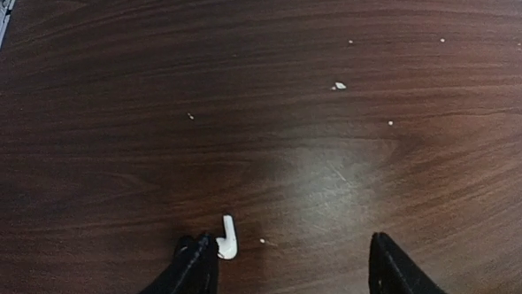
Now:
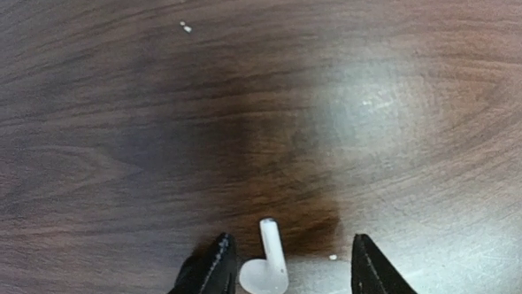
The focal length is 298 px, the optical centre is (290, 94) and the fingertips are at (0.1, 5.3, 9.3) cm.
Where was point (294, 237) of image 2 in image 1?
[240, 227]
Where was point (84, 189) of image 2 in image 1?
[120, 198]
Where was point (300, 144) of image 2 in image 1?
[247, 178]
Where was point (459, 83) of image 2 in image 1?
[337, 150]
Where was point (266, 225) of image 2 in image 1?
[227, 219]
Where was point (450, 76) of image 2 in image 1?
[332, 147]
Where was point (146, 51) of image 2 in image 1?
[167, 126]
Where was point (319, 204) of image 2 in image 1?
[255, 209]
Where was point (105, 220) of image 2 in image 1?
[132, 217]
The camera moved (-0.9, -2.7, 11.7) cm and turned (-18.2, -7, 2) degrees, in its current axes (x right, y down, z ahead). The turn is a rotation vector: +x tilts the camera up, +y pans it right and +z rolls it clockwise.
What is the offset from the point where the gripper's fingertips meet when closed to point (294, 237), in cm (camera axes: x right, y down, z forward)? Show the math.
Same point in image 1: (240, 227)
Lens distortion: noticeable, but triangulation still works here
Corrected for the turn = (240, 227) rotated by (18.2, 7, -2) degrees = (282, 124)
Parallax in y = 124 - 237 = -113 px
Pixels from centre = 124 - 94 = 30 px
Depth = (focal length × move down - pixels from centre × move ahead) / parallax = (298 × (-2.7) - 30 × 11.7) / (-113) = (-804.6 - 351) / (-113) = -1155.6 / (-113) = 10.2 cm
Right of the camera ≈ 0.1 cm
Down from the camera ≈ 5.3 cm
Offset = (right, down, depth) - fingertips = (0.1, 5.3, 10.2) - (0.1, 5.3, 9.3) = (0.0, 0.0, 0.9) cm
Between the fingers? maybe
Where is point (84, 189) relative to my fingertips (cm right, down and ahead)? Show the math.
Same point in image 1: (120, 198)
Lens distortion: too large to triangulate
Depth ≈ 11.0 cm
Right of the camera ≈ -9.5 cm
Down from the camera ≈ 4.4 cm
Offset = (right, down, depth) - fingertips = (-9.5, 4.4, 11.0) - (0.1, 5.3, 9.3) = (-9.6, -0.9, 1.7) cm
Between the fingers? no
